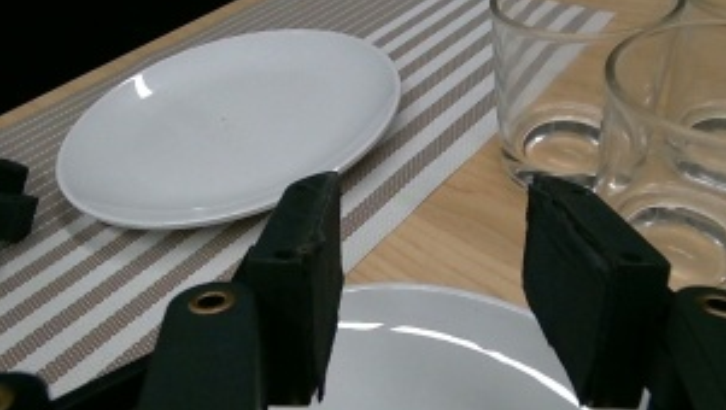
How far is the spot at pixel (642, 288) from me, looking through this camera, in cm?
Depth: 7.0 cm.

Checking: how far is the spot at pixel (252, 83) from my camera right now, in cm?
Close to 36.0 cm.

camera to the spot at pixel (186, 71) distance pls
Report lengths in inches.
14.7 in or so.

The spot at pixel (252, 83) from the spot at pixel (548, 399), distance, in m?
Looks like 0.280 m.

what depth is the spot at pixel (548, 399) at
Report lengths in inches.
Close to 6.1 in.

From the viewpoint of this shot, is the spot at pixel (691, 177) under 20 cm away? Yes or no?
yes

